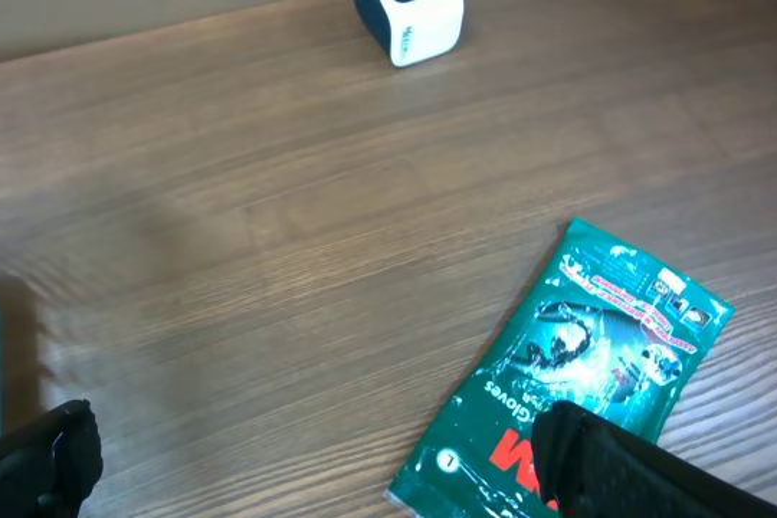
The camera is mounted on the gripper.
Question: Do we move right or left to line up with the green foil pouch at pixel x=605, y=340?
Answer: right

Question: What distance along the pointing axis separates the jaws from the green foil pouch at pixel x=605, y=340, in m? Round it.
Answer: Around 0.23 meters to go.

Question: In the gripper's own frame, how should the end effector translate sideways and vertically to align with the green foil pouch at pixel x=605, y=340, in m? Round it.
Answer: Shift 0.22 meters to the right and 0.15 meters down.

